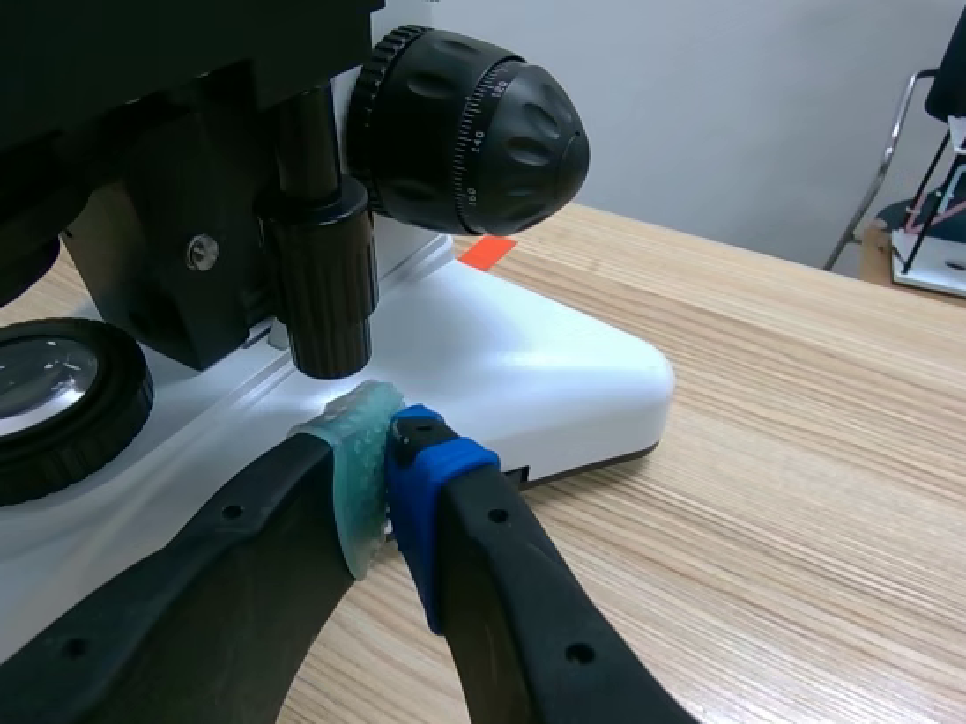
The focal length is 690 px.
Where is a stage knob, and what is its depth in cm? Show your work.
Location: (466, 136)
Opposite edges: (351, 108), (587, 167)
Span in the image = √((587 - 351)² + (167 - 108)²) = 243 px
Real span ≈ 6.7 cm
Depth = focal length × real span / span in the image = 690 × 6.7 / 243 = 19.0 cm
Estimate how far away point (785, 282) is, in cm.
36.9
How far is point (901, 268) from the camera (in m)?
0.876
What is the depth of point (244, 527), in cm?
8.6
